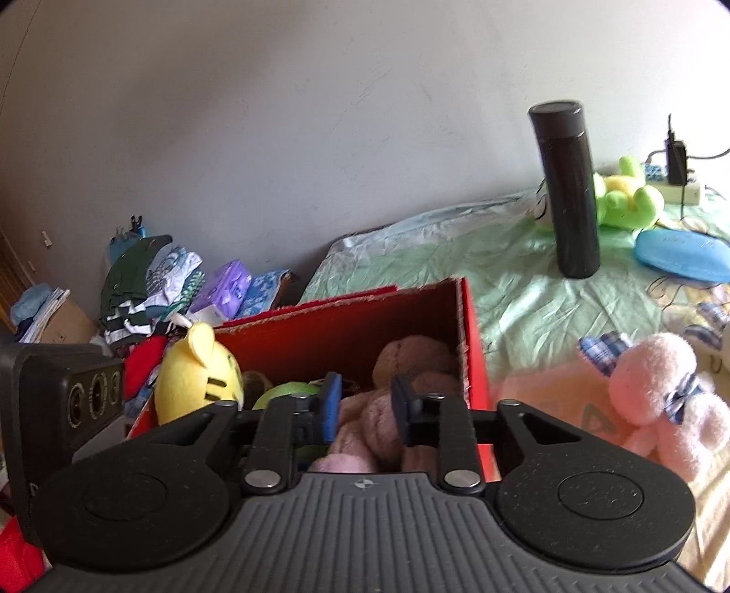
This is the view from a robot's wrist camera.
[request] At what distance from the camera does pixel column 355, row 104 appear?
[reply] 54.6 cm
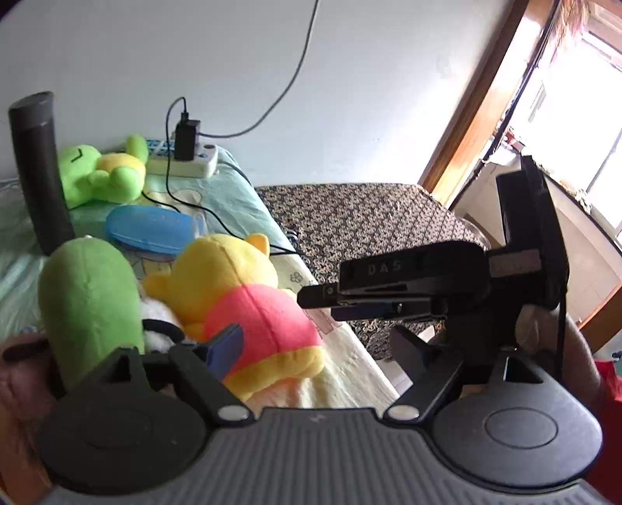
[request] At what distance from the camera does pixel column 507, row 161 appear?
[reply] 174.9 cm
